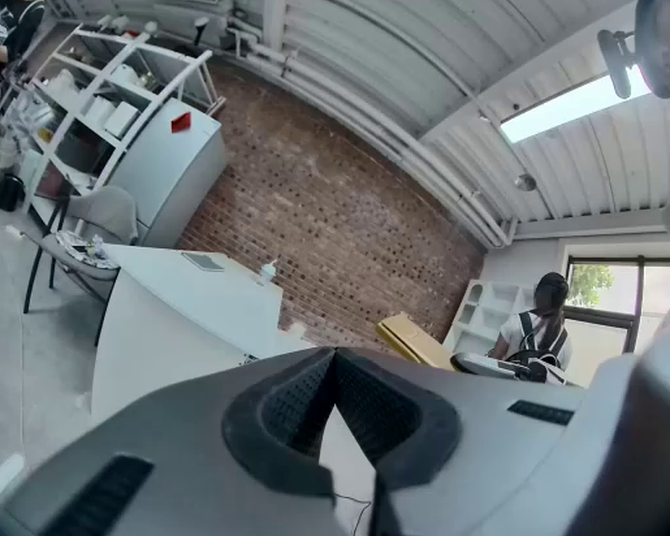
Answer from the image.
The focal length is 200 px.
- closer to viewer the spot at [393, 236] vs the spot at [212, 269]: the spot at [212, 269]
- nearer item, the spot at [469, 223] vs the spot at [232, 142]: the spot at [232, 142]
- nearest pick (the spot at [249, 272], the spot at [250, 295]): the spot at [250, 295]
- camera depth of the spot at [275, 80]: 1.62 m
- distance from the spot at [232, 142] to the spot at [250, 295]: 1.66 m
